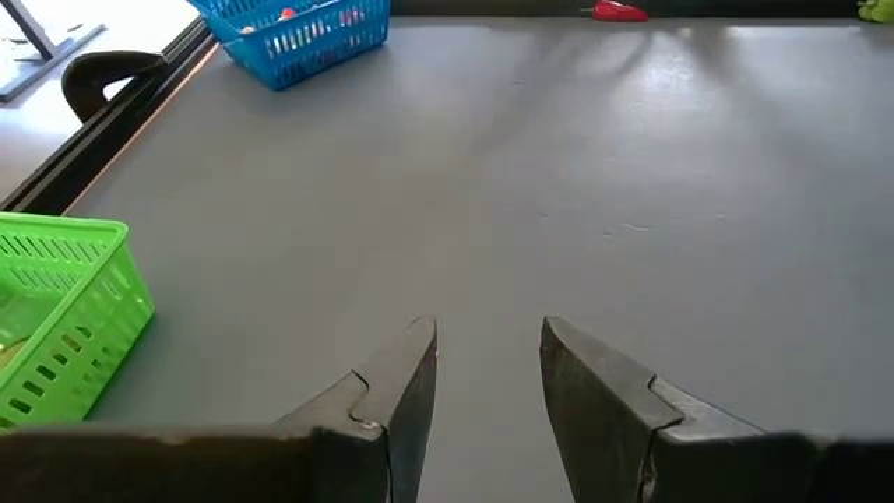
Prompt: How much do the fingers need to go left or right to get in line with the green basket at (55,329)? Answer in a sentence.
Response: The horizontal offset in the image from the tool tip to the green basket at (55,329) is 0.171 m to the left.

Prompt: How far ahead, along the approach direction, is the green basket at (55,329) from the gripper fingers? Answer in a sentence.
Response: The approach depth from the fingertips to the green basket at (55,329) is about 0.063 m.

